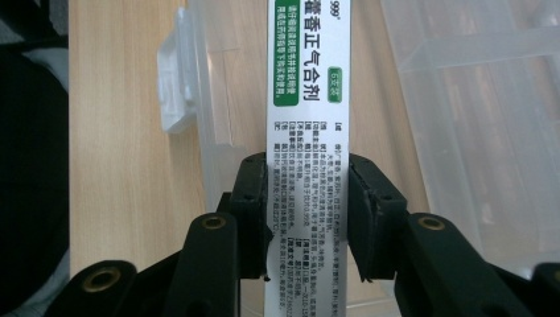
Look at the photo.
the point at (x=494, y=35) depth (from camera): 11.3 inches.
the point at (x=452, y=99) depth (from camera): 10.8 inches.
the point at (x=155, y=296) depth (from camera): 2.5 inches.
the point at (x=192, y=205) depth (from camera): 9.8 inches.
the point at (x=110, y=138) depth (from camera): 10.2 inches.
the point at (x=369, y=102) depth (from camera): 10.7 inches.
